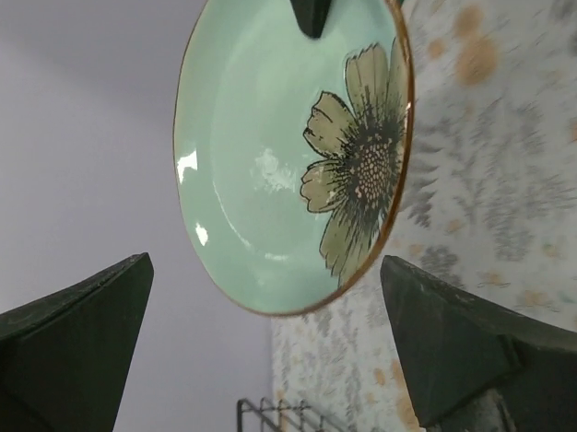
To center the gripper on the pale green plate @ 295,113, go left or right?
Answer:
right
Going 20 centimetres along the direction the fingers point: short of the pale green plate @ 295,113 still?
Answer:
no
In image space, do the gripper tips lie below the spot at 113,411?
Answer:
no
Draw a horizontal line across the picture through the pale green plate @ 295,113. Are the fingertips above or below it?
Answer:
below
